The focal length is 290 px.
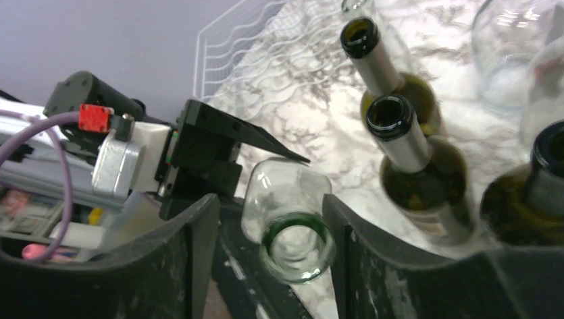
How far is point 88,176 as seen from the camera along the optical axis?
2.719ft

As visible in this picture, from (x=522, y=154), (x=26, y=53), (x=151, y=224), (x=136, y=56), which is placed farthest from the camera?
(x=151, y=224)

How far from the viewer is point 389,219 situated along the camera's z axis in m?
0.438

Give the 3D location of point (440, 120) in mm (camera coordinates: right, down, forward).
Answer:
(158, -39, 292)

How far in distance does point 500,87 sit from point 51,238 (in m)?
2.881

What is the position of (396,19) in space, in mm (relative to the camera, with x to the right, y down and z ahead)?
(226, -278, 577)

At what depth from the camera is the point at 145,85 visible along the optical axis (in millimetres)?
768

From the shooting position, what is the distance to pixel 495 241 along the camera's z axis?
0.705 ft

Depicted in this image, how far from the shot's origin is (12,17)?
568mm

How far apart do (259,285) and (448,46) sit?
1.721ft

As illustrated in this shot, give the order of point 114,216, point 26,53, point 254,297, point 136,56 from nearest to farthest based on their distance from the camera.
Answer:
1. point 254,297
2. point 26,53
3. point 136,56
4. point 114,216

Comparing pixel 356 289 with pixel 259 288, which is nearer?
pixel 356 289

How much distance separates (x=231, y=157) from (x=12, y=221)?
2566mm

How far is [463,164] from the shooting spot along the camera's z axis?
238 mm

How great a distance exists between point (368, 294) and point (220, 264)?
1.818ft

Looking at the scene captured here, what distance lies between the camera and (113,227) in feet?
2.869

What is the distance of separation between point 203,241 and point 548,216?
7.55 inches

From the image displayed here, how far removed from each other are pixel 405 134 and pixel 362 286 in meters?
0.123

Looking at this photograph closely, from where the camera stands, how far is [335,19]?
0.675 m

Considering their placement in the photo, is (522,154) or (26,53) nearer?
(522,154)

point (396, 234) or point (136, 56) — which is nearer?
point (396, 234)

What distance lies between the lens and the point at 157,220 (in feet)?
2.503

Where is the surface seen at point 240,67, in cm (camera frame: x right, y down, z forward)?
(-11.5, -25.8, 81.8)
